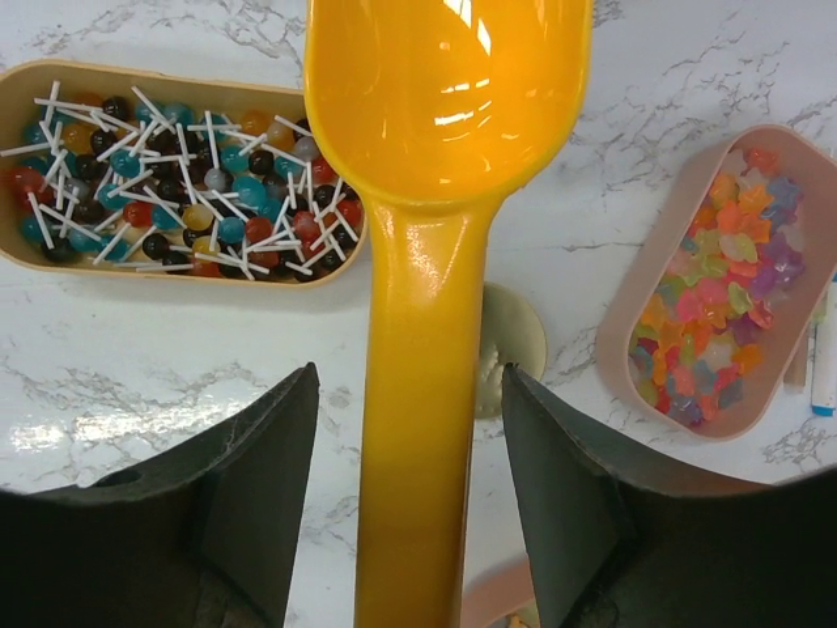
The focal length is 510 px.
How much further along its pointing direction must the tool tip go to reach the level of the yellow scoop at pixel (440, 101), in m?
0.030 metres

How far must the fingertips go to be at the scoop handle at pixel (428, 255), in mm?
59 millimetres

